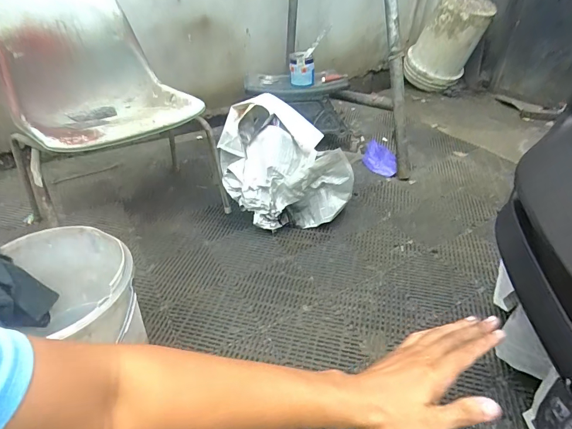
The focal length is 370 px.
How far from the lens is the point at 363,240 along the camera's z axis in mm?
1240

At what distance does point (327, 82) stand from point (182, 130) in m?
0.800

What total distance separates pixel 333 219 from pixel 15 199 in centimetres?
116.6

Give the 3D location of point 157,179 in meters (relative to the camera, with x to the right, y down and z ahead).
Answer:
(-0.572, -0.156, 1.658)

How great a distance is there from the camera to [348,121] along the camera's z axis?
199.6 cm

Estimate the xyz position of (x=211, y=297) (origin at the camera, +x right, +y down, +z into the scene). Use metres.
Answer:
(-0.206, 0.230, 1.032)

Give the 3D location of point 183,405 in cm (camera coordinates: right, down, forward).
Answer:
(-8.7, 16.1, 31.2)

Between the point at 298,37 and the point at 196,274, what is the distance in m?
1.374

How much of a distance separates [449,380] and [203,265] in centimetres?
86.7

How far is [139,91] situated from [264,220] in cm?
64.6

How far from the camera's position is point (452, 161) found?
65.41 inches

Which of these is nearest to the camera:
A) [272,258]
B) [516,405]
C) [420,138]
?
[516,405]

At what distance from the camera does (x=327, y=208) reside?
122.7cm

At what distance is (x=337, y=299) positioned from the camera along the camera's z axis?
103.2 cm

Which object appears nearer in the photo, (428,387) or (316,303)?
(428,387)

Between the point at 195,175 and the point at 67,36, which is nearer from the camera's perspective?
the point at 67,36

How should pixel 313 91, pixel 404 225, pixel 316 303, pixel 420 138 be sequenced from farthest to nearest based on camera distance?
pixel 420 138, pixel 313 91, pixel 404 225, pixel 316 303

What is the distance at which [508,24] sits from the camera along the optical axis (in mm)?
2218

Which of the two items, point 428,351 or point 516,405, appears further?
point 516,405

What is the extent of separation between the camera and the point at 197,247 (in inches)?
47.32

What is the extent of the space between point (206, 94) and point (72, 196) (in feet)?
3.756

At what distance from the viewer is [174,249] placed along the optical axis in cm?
119.5

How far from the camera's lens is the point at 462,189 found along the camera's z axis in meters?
1.453
